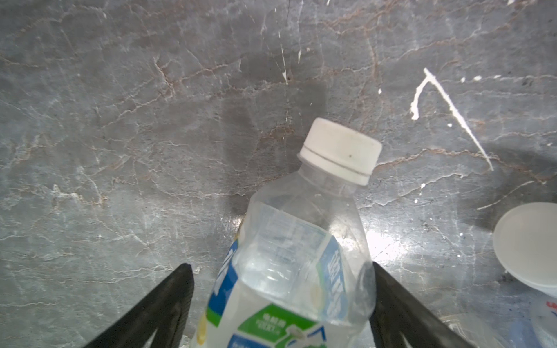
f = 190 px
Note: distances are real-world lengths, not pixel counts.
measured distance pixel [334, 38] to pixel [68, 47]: 15.4 centimetres
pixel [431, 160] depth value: 11.5 centimetres
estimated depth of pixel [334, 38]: 10.5 centimetres
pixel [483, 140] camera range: 11.1 centimetres
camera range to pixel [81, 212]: 13.8 centimetres
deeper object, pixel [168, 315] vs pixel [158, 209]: Pixel [158, 209]
